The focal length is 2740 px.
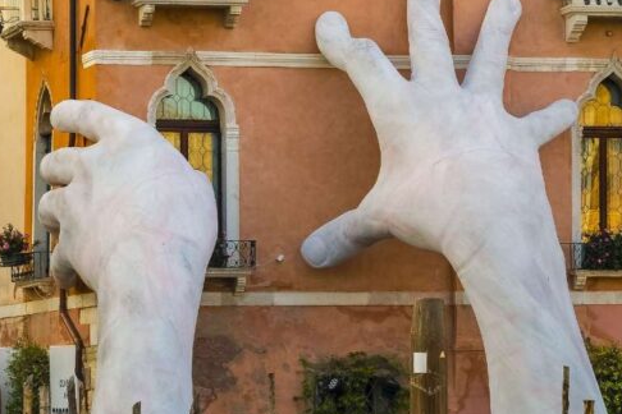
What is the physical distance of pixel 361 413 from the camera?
3163 centimetres

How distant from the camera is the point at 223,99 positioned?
31814 millimetres

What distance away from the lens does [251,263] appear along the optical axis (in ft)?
104

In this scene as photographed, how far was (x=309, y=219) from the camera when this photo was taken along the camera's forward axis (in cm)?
3196

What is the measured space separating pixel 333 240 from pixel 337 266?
23.2 inches

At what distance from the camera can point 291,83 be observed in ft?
105

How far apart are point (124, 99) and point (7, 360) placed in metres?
4.50

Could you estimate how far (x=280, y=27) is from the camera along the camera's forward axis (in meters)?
31.9

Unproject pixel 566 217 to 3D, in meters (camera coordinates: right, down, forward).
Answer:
(3.03, 0.13, 32.54)

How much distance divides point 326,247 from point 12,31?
496 centimetres

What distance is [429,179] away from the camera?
3007 cm

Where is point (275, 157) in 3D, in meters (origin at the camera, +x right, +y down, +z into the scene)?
(-0.41, -0.57, 31.94)

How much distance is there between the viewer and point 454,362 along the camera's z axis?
105 feet

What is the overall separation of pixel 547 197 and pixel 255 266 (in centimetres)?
345

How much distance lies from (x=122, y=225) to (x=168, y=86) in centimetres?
265

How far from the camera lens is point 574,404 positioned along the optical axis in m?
29.1

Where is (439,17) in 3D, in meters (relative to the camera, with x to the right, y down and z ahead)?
(1.48, -2.18, 31.49)

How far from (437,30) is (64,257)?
496 cm
